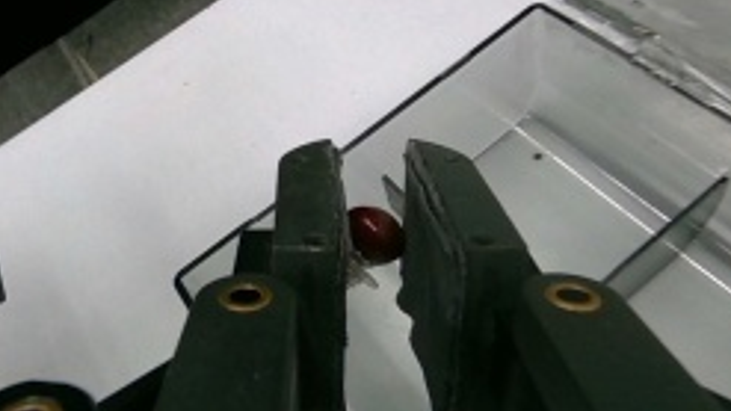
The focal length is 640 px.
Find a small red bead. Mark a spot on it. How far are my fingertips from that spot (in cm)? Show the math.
Where the fingertips would meet: pixel (363, 202), depth: about 11.2 cm
Small red bead: pixel (377, 235), depth: about 11.3 cm
Ahead = object depth - fingertip depth = 11.3 - 11.2 = 0.1 cm
Right of the fingertips: about 0.3 cm
Down from the fingertips: about 0.6 cm
Distance = sqrt(ahead^2 + right^2 + down^2) = sqrt(0.1^2 + 0.3^2 + 0.6^2) = 0.7 cm
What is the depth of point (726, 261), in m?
0.161
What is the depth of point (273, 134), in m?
0.234
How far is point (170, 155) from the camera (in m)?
0.244
